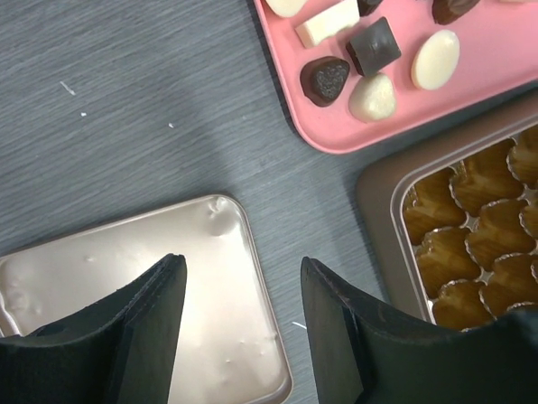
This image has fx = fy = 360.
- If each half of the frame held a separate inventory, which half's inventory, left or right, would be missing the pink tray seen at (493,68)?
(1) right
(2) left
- (2) left
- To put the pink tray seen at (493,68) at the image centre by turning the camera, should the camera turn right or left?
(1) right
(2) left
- (1) right
